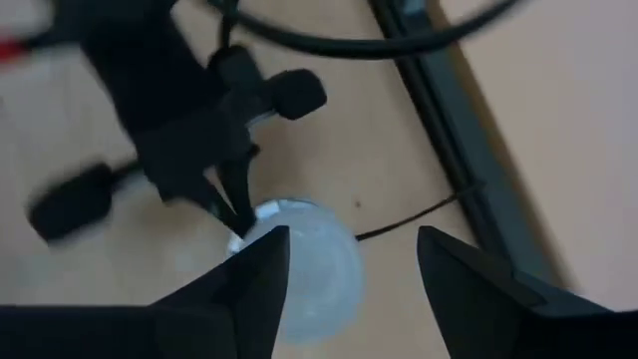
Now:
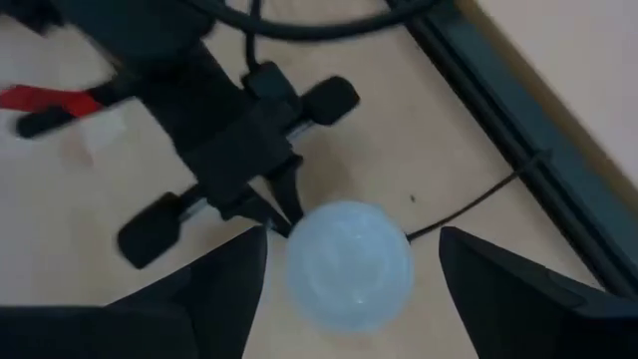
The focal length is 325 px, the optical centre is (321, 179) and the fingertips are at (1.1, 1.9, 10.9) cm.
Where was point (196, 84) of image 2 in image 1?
[156, 50]
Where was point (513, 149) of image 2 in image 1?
[456, 173]
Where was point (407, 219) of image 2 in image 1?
[350, 224]
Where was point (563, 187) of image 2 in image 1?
[490, 219]
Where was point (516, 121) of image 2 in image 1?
[464, 149]
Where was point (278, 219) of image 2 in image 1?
[224, 207]
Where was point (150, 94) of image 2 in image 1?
[98, 55]
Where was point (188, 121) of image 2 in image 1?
[139, 91]
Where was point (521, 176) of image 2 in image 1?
[459, 199]
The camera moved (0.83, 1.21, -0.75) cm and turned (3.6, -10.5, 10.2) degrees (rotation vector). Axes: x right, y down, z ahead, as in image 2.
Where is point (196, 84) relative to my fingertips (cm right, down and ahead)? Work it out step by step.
Same point in image 1: (156, 50)
Lens distortion: small
With the camera's turn undone = (156, 50) rotated by (-3.6, 10.5, -10.2) degrees = (211, 105)
Parallax in y = 105 - 84 = 21 px
Pixels from centre = 105 - 179 = -74 px
Depth = (focal length * move down - pixels from centre * move ahead) / parallax = (325 * 1.21 - (-74) * (-0.75)) / 21 = (393.25 - 55.5) / 21 = 337.75 / 21 = 16.1 cm
Right of the camera = (x - centre x) * depth / focal length = (196 - 321) * 16.1 / 325 = -6.2 cm
Down from the camera = (y - centre y) * depth / focal length = (84 - 179) * 16.1 / 325 = -4.7 cm
Offset = (right, down, depth) - fingertips = (-6.2, -4.7, 16.1) - (1.1, 1.9, 10.9) = (-7.3, -6.6, 5.2) cm
Would closing now pinch that exact spot? no
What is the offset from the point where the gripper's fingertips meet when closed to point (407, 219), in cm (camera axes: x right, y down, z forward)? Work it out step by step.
Same point in image 1: (350, 224)
Lens distortion: small
With the camera's turn undone = (350, 224) rotated by (-3.6, 10.5, -10.2) degrees = (422, 235)
Parallax in y = 235 - 219 = 16 px
Pixels from centre = 235 - 179 = 56 px
Depth = (focal length * move down - pixels from centre * move ahead) / parallax = (325 * 1.21 - 56 * (-0.75)) / 16 = (393.25 - (-42)) / 16 = 435.25 / 16 = 27.2 cm
Right of the camera = (x - centre x) * depth / focal length = (407 - 321) * 27.2 / 325 = 7.2 cm
Down from the camera = (y - centre y) * depth / focal length = (219 - 179) * 27.2 / 325 = 3.3 cm
Offset = (right, down, depth) - fingertips = (7.2, 3.3, 27.2) - (1.1, 1.9, 10.9) = (6.1, 1.4, 16.3) cm
Would closing now pinch that exact spot? no
